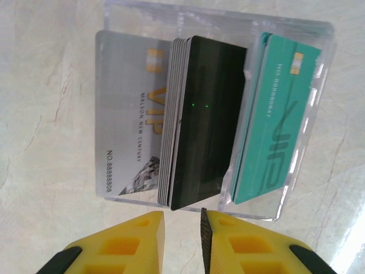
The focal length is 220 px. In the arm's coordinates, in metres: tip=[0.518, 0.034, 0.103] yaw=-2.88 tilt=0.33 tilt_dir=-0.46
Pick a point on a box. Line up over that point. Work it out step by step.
Box: at (296, 114)
Where the gripper would land: (196, 190)
Error right in the image ≈ 0.053 m
Error up in the image ≈ 0.038 m
Image right, in the arm's axes = (cos(yaw), sin(yaw)) = (cos(-2.88), sin(-2.88)) = (-0.966, -0.259)
Image up, in the arm's axes = (-sin(yaw), cos(yaw)) = (0.259, -0.966)
Move = error right × image right + error up × image up = 0.053 × (-0.966, -0.259) + 0.038 × (0.259, -0.966) = (-0.041, -0.050) m
New position = tip + move = (0.518, 0.034) + (-0.041, -0.050) = (0.477, -0.016) m
Length of the move = √((-0.041)² + (-0.050)²) = 0.065 m
Already lined up (within 0.02 m)? 0.065 ≥ 0.02, so no
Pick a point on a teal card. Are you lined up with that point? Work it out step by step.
Teal card: at (279, 114)
Where the gripper would land: (196, 190)
Error right in the image ≈ 0.042 m
Error up in the image ≈ 0.040 m
Image right, in the arm's axes = (cos(yaw), sin(yaw)) = (cos(-2.88), sin(-2.88)) = (-0.966, -0.259)
Image up, in the arm's axes = (-sin(yaw), cos(yaw)) = (0.259, -0.966)
Move = error right × image right + error up × image up = 0.042 × (-0.966, -0.259) + 0.040 × (0.259, -0.966) = (-0.030, -0.050) m
New position = tip + move = (0.518, 0.034) + (-0.030, -0.050) = (0.488, -0.016) m
Length of the move = √((-0.030)² + (-0.050)²) = 0.058 m
Lined up (within 0.02 m)? 0.058 ≥ 0.02, so no
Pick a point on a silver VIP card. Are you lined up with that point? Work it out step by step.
Silver VIP card: at (128, 108)
Where the gripper would land: (196, 190)
Error right in the image ≈ -0.035 m
Error up in the image ≈ 0.044 m
Image right, in the arm's axes = (cos(yaw), sin(yaw)) = (cos(-2.88), sin(-2.88)) = (-0.966, -0.259)
Image up, in the arm's axes = (-sin(yaw), cos(yaw)) = (0.259, -0.966)
Move = error right × image right + error up × image up = -0.035 × (-0.966, -0.259) + 0.044 × (0.259, -0.966) = (0.045, -0.033) m
New position = tip + move = (0.518, 0.034) + (0.045, -0.033) = (0.563, 0.001) m
Length of the move = √(0.045² + (-0.033)²) = 0.056 m
Lined up (within 0.02 m)? 0.056 ≥ 0.02, so no
